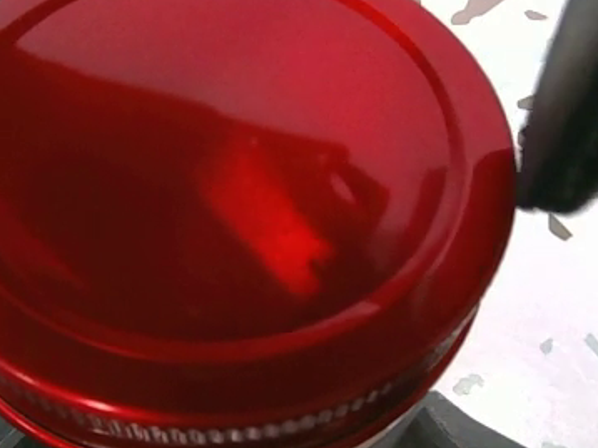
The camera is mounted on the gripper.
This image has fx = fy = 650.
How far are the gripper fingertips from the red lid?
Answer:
The gap is 9.3 centimetres.
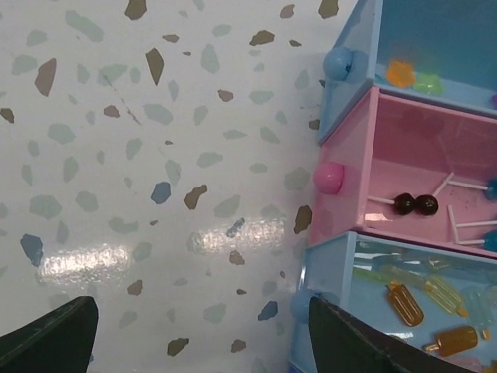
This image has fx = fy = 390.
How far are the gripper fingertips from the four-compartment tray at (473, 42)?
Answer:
The gap is 25.7 centimetres.
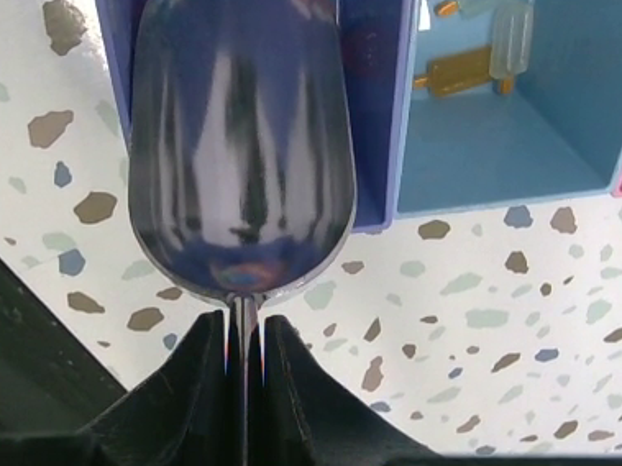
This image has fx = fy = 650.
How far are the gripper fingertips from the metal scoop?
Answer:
The gap is 4.1 centimetres.
